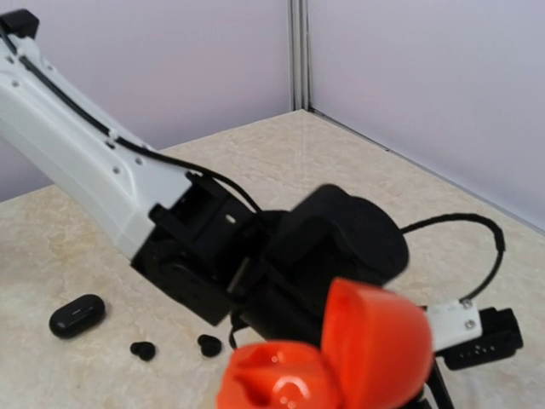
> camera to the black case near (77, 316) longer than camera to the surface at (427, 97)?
nope
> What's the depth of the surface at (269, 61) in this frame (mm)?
approximately 944 mm
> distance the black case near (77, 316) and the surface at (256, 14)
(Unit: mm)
approximately 702 mm
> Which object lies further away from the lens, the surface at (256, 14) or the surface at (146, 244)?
the surface at (256, 14)
